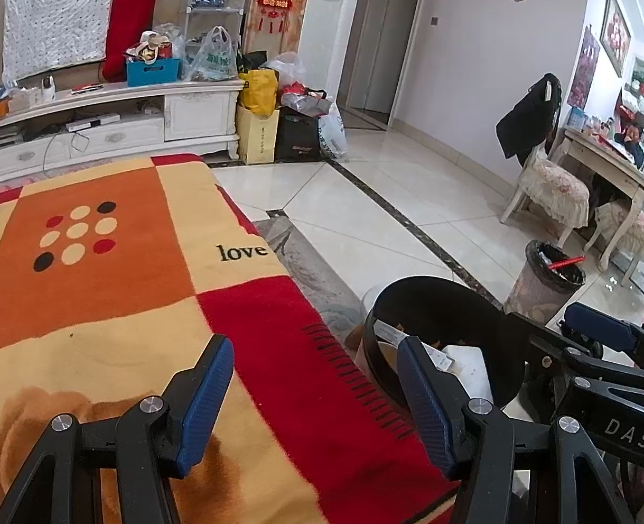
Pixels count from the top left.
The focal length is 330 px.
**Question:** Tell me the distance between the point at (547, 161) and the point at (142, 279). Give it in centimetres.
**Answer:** around 216.2 centimetres

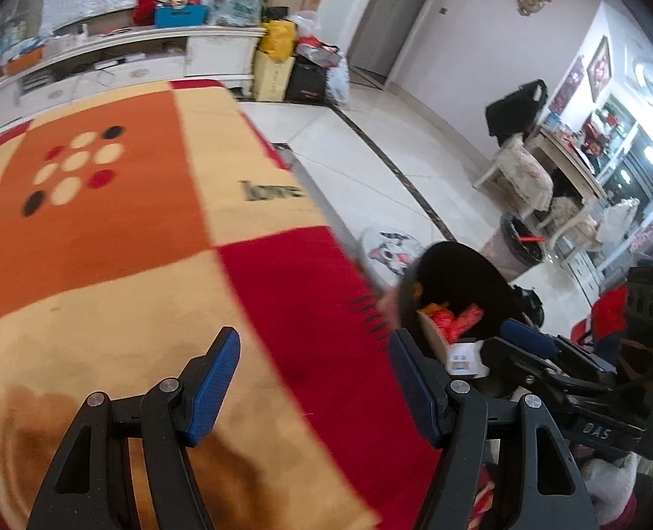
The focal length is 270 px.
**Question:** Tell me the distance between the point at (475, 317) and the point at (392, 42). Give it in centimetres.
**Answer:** around 412.1 centimetres

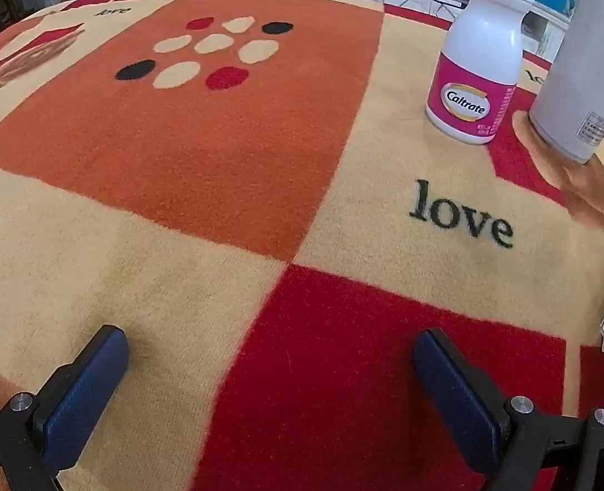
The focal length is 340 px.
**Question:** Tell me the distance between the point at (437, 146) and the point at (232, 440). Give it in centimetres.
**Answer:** around 17.0 centimetres

